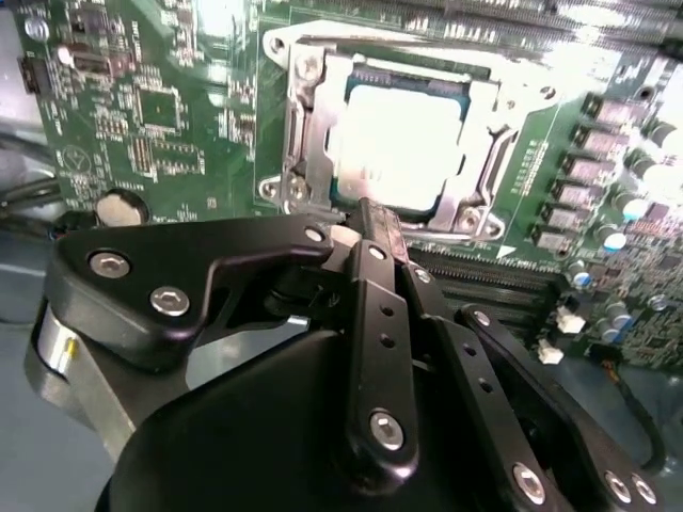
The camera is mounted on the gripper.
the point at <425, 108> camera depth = 14 cm
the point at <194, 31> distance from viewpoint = 15 cm
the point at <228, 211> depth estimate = 19 cm
